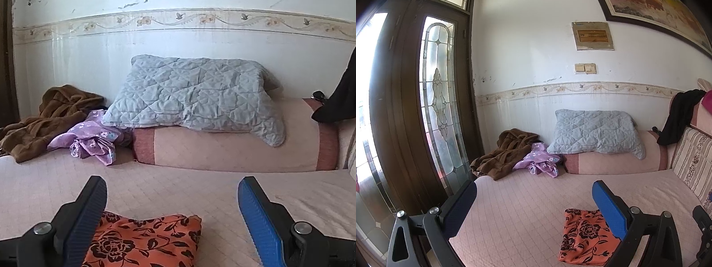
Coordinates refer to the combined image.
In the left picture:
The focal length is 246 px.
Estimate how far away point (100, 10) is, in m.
1.150
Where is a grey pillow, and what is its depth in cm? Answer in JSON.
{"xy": [194, 99], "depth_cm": 83.5}
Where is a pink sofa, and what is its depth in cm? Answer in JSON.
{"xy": [206, 183], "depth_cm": 76.4}
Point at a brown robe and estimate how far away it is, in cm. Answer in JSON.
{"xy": [34, 123], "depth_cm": 94.9}
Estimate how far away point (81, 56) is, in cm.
123.5
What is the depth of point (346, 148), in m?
0.770
